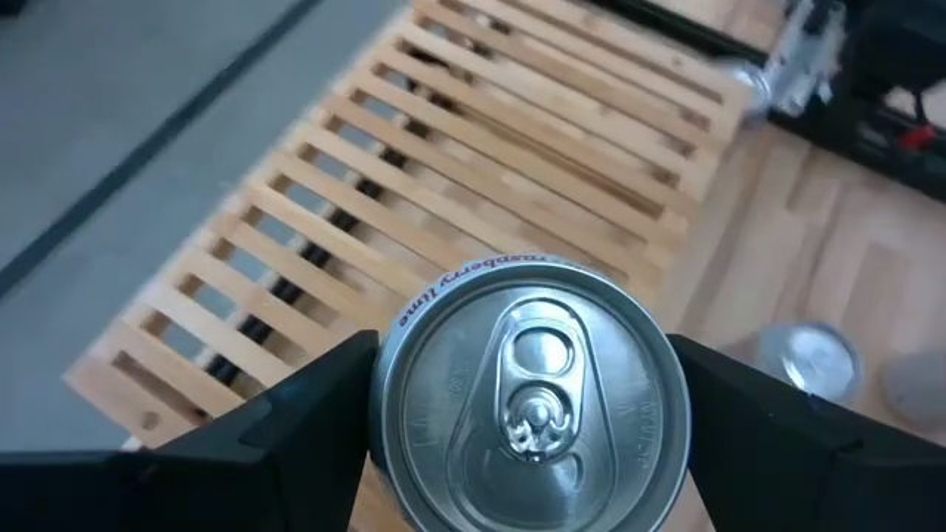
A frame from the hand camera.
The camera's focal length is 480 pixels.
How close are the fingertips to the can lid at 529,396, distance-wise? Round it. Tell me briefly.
It's 1 inch.
